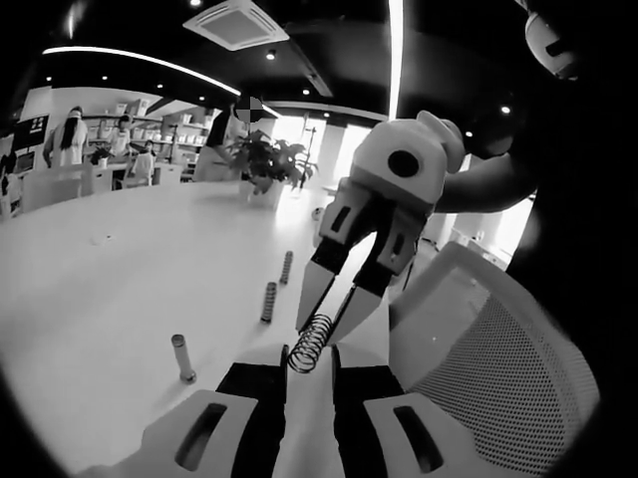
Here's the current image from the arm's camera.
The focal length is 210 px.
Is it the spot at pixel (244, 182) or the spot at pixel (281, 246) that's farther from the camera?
the spot at pixel (244, 182)

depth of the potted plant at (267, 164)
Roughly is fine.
31 in

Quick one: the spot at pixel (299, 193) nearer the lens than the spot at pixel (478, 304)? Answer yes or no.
no

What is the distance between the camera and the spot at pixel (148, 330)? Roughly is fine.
7 in

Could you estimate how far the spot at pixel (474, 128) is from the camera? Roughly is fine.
114 in

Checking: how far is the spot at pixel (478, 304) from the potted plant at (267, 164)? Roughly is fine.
32 in

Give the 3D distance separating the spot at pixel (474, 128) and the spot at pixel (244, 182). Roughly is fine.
183 in

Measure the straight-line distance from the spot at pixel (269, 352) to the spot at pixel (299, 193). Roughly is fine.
64 in

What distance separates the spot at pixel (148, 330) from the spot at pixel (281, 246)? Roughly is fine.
15 in

